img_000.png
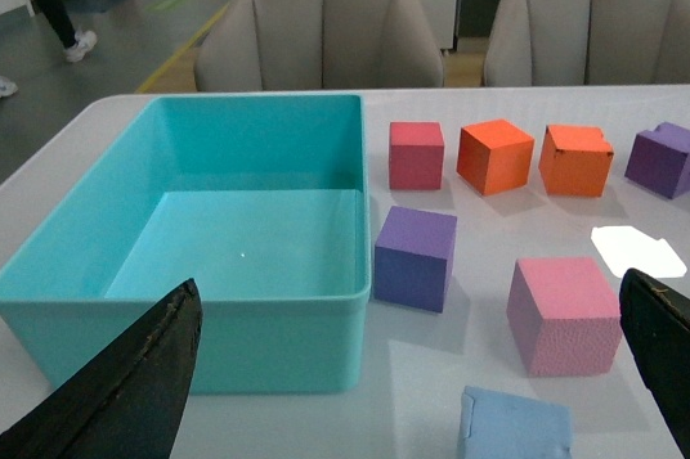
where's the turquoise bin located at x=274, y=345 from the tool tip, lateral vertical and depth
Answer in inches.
Left by 2.2 inches, then down by 7.5 inches, then forward by 5.8 inches
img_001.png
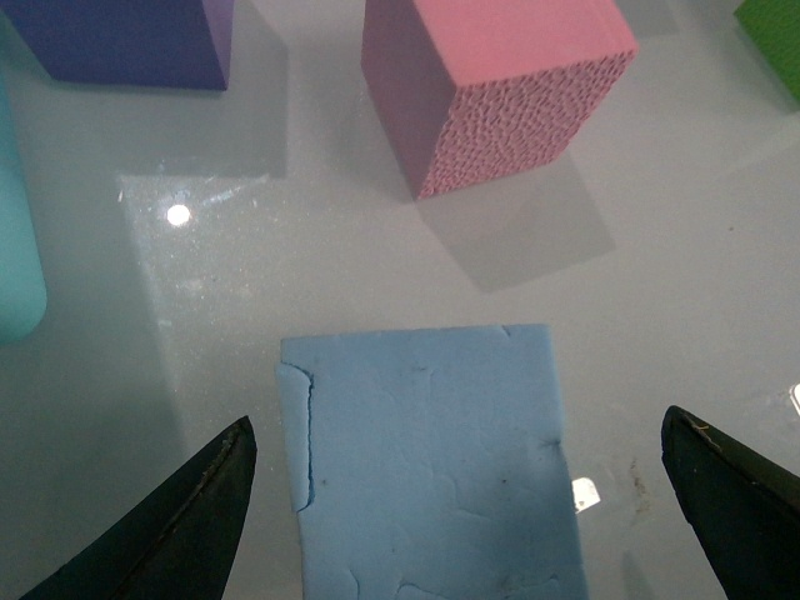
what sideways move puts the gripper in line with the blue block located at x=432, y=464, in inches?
Left by 0.1 inches
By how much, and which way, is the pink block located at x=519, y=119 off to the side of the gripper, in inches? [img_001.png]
Right by 1.1 inches
